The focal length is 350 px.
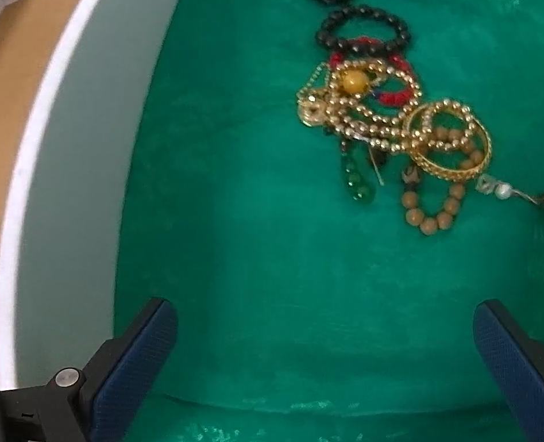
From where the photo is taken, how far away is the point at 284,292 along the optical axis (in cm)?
22.0

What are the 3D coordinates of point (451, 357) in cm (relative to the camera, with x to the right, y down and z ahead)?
(11.5, 9.3, 20.0)

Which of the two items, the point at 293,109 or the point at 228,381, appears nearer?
the point at 228,381

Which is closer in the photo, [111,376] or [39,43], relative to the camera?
[111,376]

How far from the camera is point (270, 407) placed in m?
0.203

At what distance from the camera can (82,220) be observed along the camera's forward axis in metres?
0.190

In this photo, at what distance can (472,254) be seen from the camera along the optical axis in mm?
213

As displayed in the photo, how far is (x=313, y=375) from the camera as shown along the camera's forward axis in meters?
0.207

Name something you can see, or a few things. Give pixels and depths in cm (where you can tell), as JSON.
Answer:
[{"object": "cardboard box", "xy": [56, 142], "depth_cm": 15.8}, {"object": "black bead bracelet", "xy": [363, 30]}, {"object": "green cloth", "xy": [269, 252], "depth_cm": 22.6}, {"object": "gold bangle", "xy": [458, 154]}, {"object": "brown bead bracelet", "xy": [432, 206]}]

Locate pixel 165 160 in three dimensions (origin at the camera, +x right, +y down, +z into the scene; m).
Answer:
(-0.077, -0.042, 0.246)

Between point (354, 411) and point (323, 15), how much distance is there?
0.999 feet

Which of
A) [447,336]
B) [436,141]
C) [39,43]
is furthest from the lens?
[39,43]

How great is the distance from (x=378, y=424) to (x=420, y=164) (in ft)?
0.577

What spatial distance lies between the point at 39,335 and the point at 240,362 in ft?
0.403

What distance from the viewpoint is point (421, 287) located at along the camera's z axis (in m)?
0.213

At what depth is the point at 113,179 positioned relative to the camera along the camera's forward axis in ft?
0.738

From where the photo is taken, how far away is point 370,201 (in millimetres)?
228

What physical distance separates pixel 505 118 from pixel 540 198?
0.237ft
